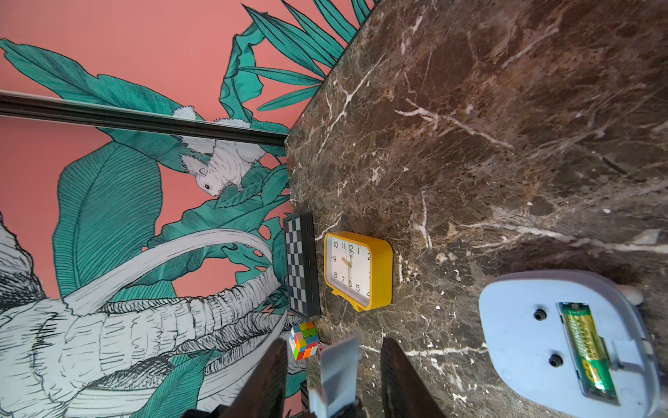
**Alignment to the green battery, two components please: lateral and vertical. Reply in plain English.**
Approximately 17.2 centimetres to the right and 5.8 centimetres down.

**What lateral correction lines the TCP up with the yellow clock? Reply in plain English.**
4.2 centimetres to the right to line up with the yellow clock.

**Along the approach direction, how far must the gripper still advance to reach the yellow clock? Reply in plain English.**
25.0 centimetres in the pointing direction.

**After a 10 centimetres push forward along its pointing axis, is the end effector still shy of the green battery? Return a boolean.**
false

